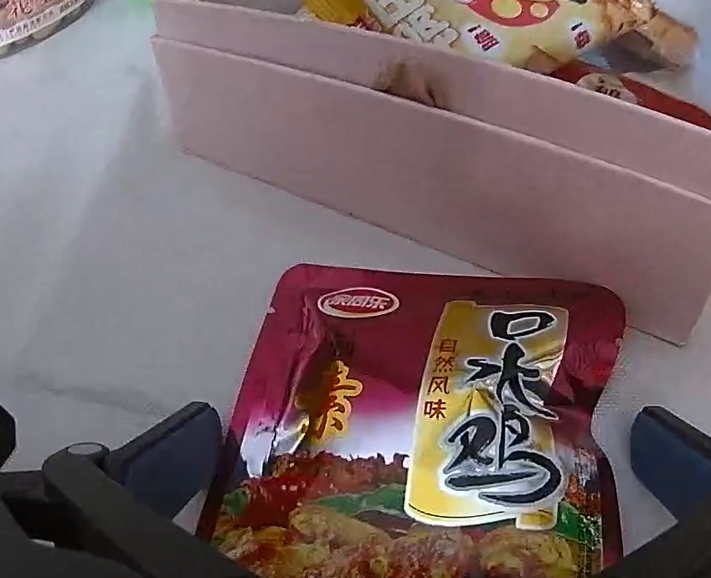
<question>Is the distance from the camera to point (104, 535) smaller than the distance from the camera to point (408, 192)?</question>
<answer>yep</answer>
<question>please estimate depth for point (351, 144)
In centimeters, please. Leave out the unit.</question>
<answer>18.1</answer>
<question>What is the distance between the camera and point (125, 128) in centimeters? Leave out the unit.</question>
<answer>25.6</answer>
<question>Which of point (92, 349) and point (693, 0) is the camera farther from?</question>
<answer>point (693, 0)</answer>
